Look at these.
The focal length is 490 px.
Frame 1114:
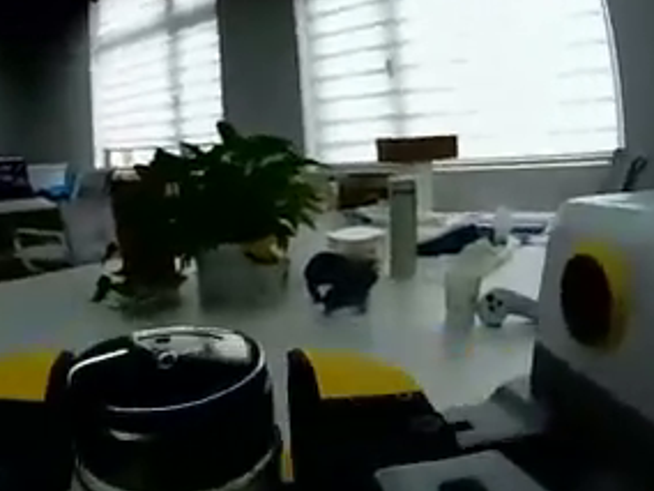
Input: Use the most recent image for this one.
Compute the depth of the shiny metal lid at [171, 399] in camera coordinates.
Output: 0.3 feet
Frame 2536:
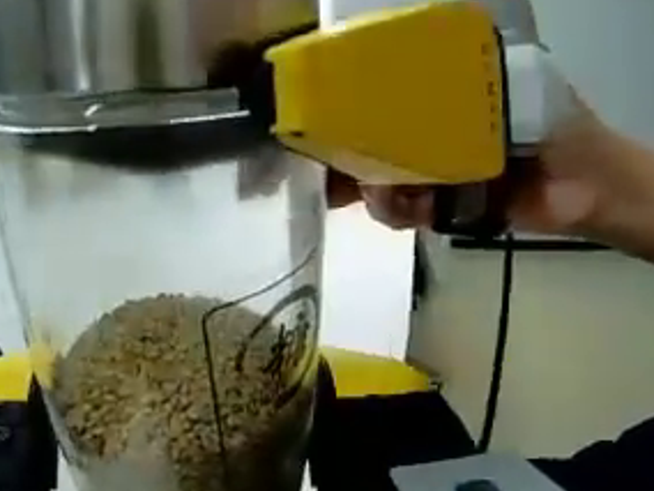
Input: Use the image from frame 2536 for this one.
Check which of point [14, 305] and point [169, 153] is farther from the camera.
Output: point [14, 305]
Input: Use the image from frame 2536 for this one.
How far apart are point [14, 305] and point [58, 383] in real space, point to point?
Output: 1.6 feet
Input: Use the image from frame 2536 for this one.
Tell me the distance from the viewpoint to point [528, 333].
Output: 5.5 feet
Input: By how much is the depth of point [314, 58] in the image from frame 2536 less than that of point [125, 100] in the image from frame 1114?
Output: 11.6 feet
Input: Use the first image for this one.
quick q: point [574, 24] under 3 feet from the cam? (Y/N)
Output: N
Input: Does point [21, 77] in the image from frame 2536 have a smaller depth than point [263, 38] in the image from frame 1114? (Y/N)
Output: Y
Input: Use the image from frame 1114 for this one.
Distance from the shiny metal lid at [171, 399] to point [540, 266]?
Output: 3.7 feet
